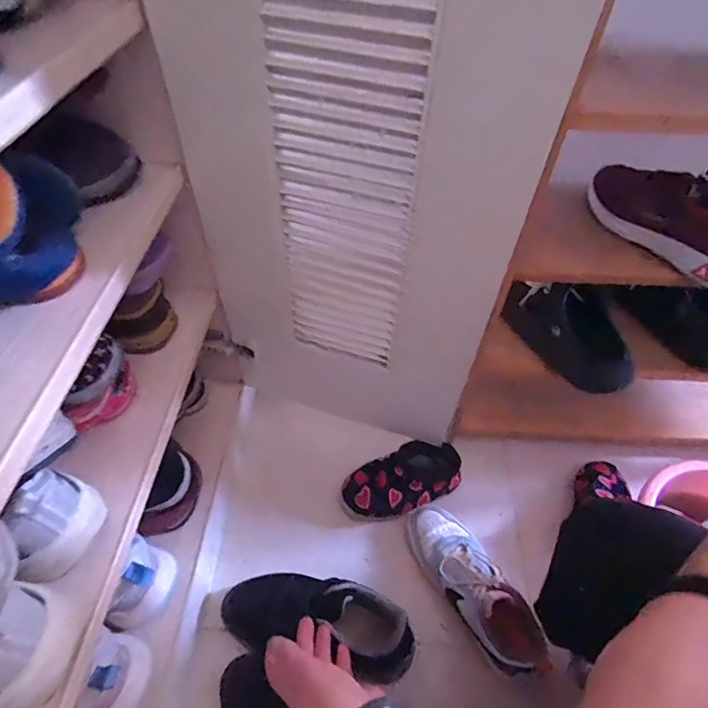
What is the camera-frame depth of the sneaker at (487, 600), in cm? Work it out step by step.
Edge pixels: (415, 510), (539, 671)
Physical size parallel to the image plane ≈ 29.2 cm
Size in pixels = √((539 − 415)² + (671 − 510)²) = 203 px
Focal length ≈ 460 px
Distance = focal length × physical size ÷ size in pixels = 460 × 29.2 ÷ 203 = 66.2 cm
